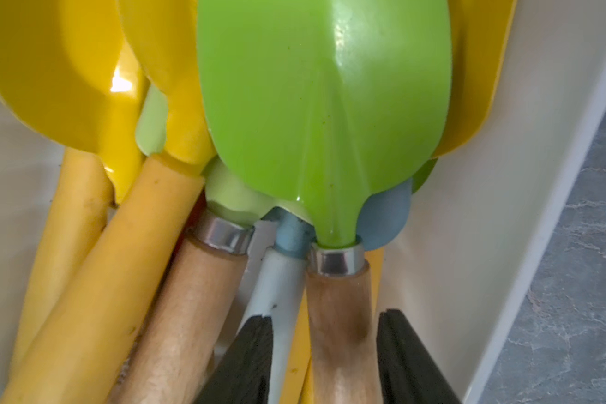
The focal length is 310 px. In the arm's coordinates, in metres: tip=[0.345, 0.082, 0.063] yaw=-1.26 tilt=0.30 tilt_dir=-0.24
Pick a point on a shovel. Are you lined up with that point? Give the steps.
Shovel: pixel (324, 52)
Going straight down, the gripper lands at: (326, 340)
Gap right in the picture ~ -0.001 m
Gap up in the picture ~ 0.078 m
Picture right, in the arm's axes = (cos(yaw), sin(yaw)) = (cos(-1.26), sin(-1.26)) = (0.306, -0.952)
Picture up, in the arm's axes = (-sin(yaw), cos(yaw)) = (0.952, 0.306)
Move = gap right * picture right + gap up * picture up = -0.001 * (0.306, -0.952) + 0.078 * (0.952, 0.306) = (0.074, 0.025) m
Target = tip + move = (0.345, 0.082) + (0.074, 0.025) = (0.419, 0.107) m
Length of the move = sqrt(0.074**2 + 0.025**2) = 0.078 m
Lined up (within 0.02 m)? 0.078 >= 0.02, so no
